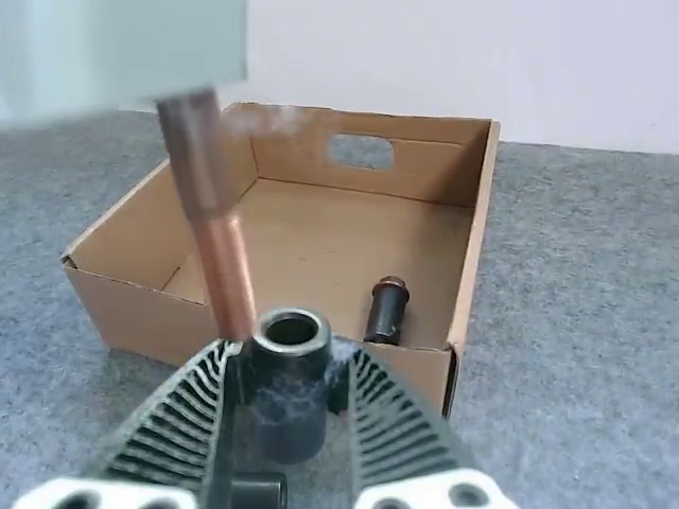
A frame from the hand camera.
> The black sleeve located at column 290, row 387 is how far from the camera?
It's about 0.104 meters away.
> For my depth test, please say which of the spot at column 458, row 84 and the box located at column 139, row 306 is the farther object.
Farther: the spot at column 458, row 84
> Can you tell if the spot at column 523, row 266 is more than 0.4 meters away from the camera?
no
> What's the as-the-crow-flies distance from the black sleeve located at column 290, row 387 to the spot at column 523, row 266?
My estimate is 0.235 meters.
